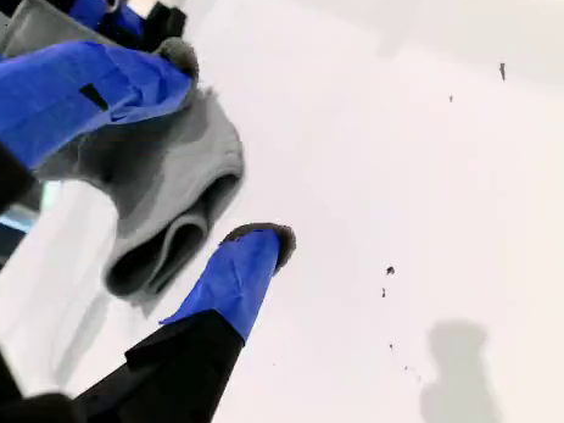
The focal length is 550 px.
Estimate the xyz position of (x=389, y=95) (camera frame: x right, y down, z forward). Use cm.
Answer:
(4.8, -5.2, 24.3)

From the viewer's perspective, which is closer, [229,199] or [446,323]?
[446,323]

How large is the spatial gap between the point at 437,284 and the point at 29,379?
1.361ft

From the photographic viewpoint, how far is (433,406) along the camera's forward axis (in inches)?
6.73

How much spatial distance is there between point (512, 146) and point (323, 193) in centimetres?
9.7

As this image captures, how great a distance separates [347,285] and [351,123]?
0.081 meters

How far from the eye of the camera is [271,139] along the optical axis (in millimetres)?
315

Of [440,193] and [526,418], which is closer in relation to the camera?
[526,418]

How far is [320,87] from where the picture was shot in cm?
29.3

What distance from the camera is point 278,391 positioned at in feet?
0.750

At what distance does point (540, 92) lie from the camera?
179 mm

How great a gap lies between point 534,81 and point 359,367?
0.117 metres

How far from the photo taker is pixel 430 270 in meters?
0.191

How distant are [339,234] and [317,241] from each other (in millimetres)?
14

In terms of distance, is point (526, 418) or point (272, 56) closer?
point (526, 418)

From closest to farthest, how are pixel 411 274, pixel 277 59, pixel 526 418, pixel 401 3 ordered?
pixel 526 418
pixel 411 274
pixel 401 3
pixel 277 59

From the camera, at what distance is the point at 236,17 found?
437mm

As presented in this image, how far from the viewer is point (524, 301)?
0.159 metres

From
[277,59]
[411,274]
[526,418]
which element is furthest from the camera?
[277,59]

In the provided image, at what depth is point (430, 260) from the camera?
192 mm

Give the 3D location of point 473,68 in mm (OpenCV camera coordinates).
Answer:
(74, -55, 207)

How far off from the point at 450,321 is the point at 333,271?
2.53 inches

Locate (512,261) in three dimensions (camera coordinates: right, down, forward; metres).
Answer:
(0.071, 0.015, 0.167)
